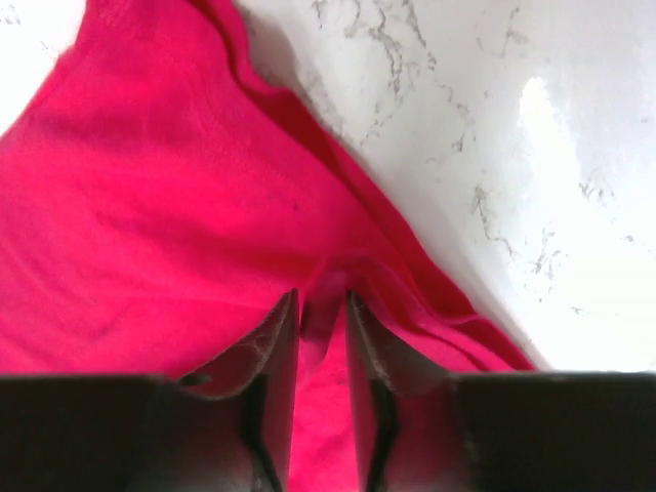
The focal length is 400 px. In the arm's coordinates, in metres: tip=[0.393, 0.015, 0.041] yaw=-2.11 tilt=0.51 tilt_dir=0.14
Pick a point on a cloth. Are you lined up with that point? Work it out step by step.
Cloth: pixel (176, 194)
Where the gripper would land: (338, 273)
Error right in the image ≈ -0.076 m
Error up in the image ≈ 0.027 m
Image right, in the arm's axes = (cos(yaw), sin(yaw)) = (cos(-2.11), sin(-2.11)) = (-0.513, -0.858)
Image up, in the arm's axes = (-sin(yaw), cos(yaw)) = (0.858, -0.513)
Move = error right * image right + error up * image up = -0.076 * (-0.513, -0.858) + 0.027 * (0.858, -0.513) = (0.062, 0.051) m
Goal = tip + move = (0.393, 0.015) + (0.062, 0.051) = (0.455, 0.066) m
Distance to move = sqrt(0.062^2 + 0.051^2) = 0.080 m
Lined up (within 0.02 m)? 0.080 >= 0.02, so no
